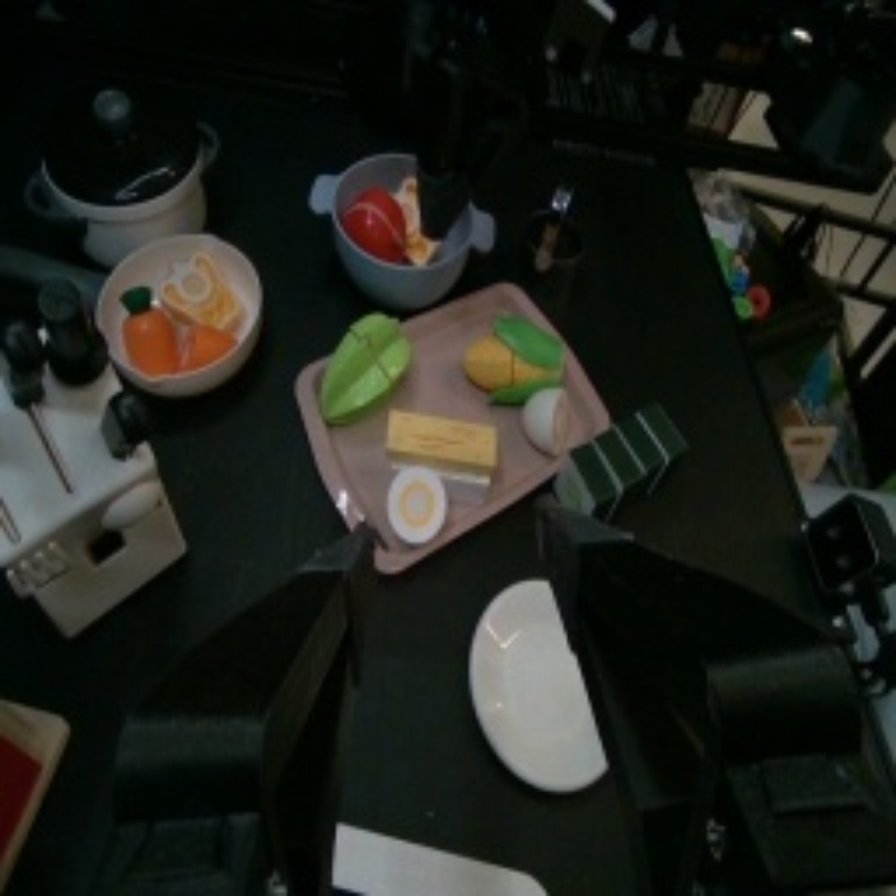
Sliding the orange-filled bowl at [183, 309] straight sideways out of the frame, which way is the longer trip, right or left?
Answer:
Right.
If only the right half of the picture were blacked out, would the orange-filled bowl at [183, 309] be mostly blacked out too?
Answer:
No.
